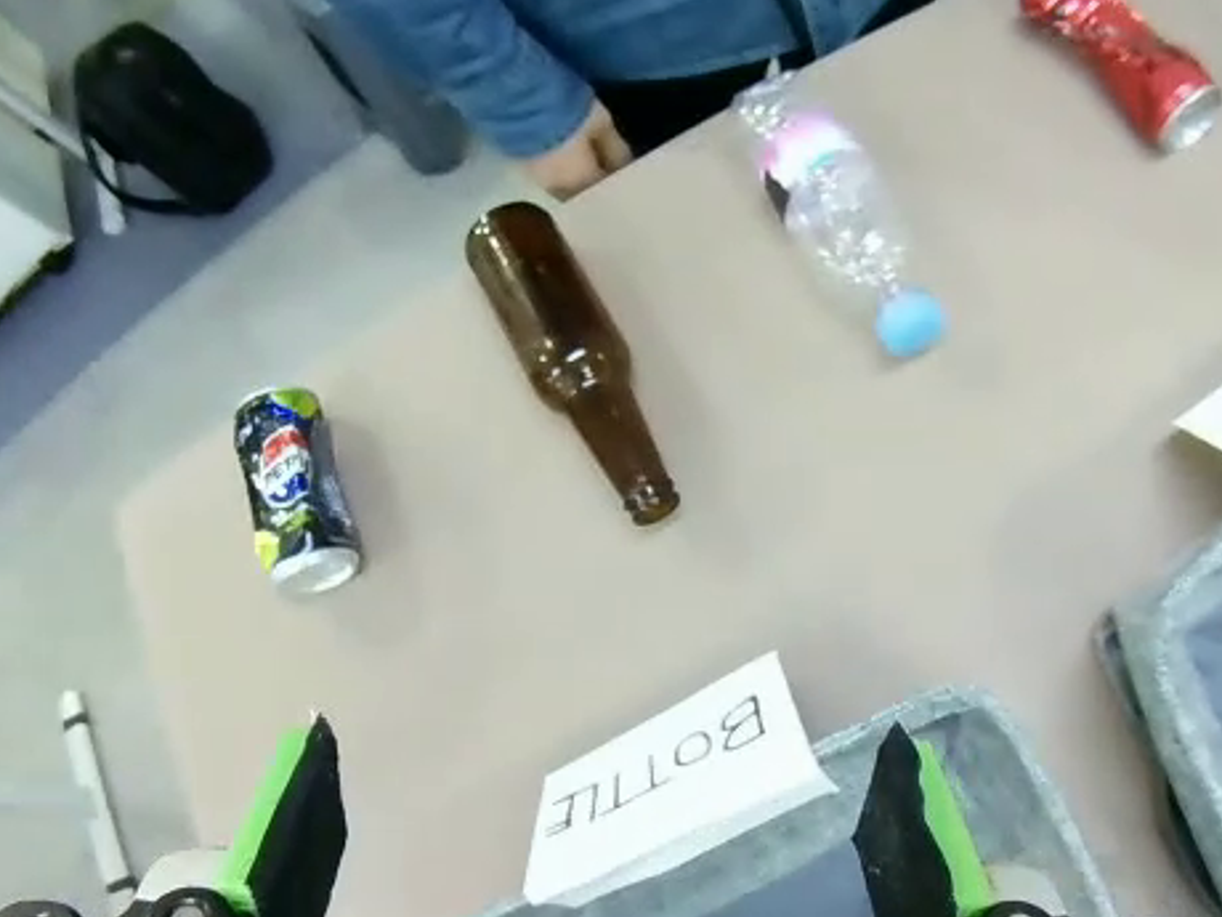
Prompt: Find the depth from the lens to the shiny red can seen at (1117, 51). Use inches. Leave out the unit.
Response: 16.2

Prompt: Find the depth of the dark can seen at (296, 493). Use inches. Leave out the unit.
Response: 20.5

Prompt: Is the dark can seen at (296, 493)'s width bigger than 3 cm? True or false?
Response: True

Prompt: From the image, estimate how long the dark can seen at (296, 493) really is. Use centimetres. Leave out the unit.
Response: 12.1

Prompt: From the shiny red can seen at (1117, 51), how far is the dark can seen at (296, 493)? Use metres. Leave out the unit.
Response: 0.518

